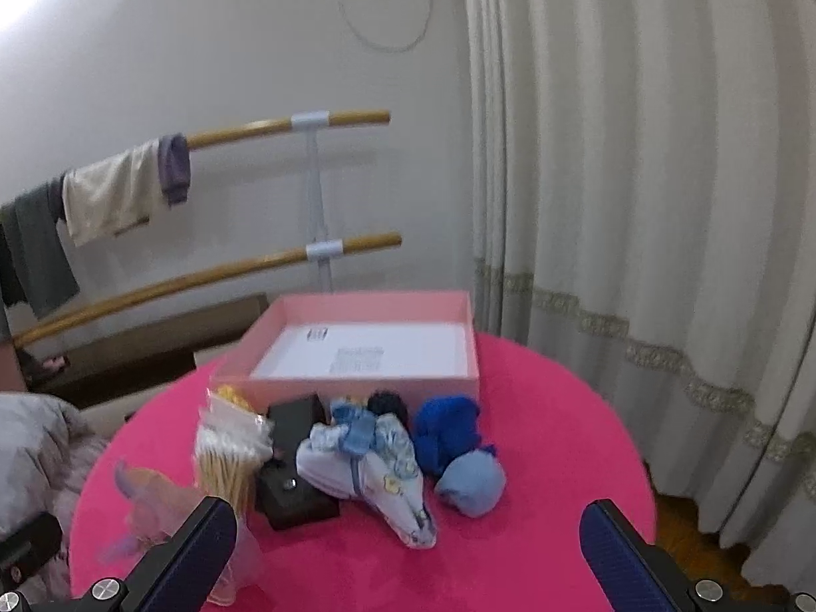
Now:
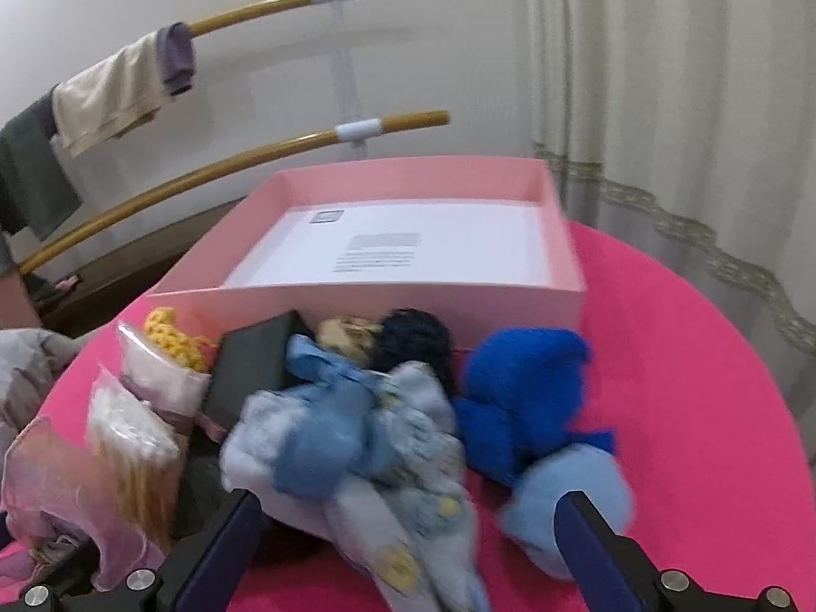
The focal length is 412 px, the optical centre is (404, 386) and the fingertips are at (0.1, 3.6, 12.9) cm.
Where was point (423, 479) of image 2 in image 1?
[398, 456]
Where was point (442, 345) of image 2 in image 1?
[402, 408]
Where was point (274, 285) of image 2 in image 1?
[291, 378]
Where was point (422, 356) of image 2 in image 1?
[393, 412]
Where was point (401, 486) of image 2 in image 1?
[388, 459]
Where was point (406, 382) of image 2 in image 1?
[387, 420]
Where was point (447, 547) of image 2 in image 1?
[411, 484]
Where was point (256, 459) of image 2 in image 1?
[321, 450]
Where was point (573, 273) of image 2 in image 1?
[476, 368]
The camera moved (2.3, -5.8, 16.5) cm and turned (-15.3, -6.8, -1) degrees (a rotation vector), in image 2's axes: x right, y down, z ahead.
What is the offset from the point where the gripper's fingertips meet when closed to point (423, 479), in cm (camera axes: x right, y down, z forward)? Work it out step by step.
Match in image 1: (398, 456)
Lens distortion: small
With the camera's turn undone = (398, 456) rotated by (15.3, 6.8, 1) degrees = (447, 345)
Parallax in y = 345 - 479 = -134 px
Pixels from centre = 345 - 386 = -41 px
Depth = (focal length * move down - pixels from centre * move ahead) / parallax = (412 * (-5.8) - (-41) * 16.5) / (-134) = (-2389.6 - (-676.5)) / (-134) = -1713.1 / (-134) = 12.8 cm
Right of the camera = (x - centre x) * depth / focal length = (423 - 404) * 12.8 / 412 = 0.6 cm
Down from the camera = (y - centre y) * depth / focal length = (479 - 386) * 12.8 / 412 = 2.9 cm
From the fingertips = (right, down, depth) - fingertips = (0.6, 2.9, 12.8) - (0.1, 3.6, 12.9) = (0.5, -0.7, -0.1) cm
Between the fingers? yes
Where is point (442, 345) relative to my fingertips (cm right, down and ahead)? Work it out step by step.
Match in image 1: (402, 408)
Lens distortion: small
With the camera's turn undone = (402, 408) rotated by (15.3, 6.8, 1) degrees = (452, 297)
Parallax in y = 297 - 345 = -48 px
Pixels from centre = 297 - 386 = -89 px
Depth = (focal length * move down - pixels from centre * move ahead) / parallax = (412 * (-5.8) - (-89) * 16.5) / (-48) = (-2389.6 - (-1468.5)) / (-48) = -921.1 / (-48) = 19.2 cm
Right of the camera = (x - centre x) * depth / focal length = (442 - 404) * 19.2 / 412 = 1.8 cm
Down from the camera = (y - centre y) * depth / focal length = (345 - 386) * 19.2 / 412 = -1.9 cm
From the fingertips = (right, down, depth) - fingertips = (1.8, -1.9, 19.2) - (0.1, 3.6, 12.9) = (1.7, -5.5, 6.3) cm
Between the fingers? no
